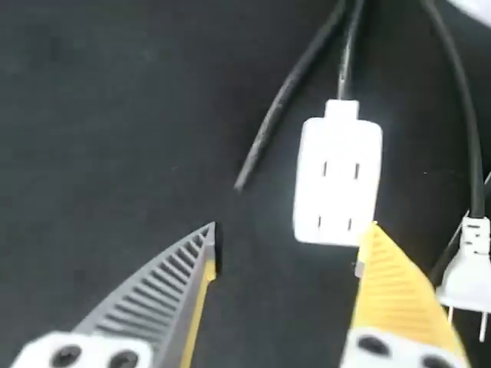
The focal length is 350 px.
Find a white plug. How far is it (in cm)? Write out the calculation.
Pixel: (340, 155)
Edges: (332, 244), (344, 101)
Size in pixels = √((344 - 332)² + (244 - 101)²) = 144 px
Real size ≈ 5.7 cm
Distance from the camera = focal length · real size / size in pixels = 350 · 5.7 / 144 = 13.9 cm
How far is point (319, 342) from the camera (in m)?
0.17
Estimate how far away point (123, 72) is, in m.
0.15
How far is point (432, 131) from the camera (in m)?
0.15
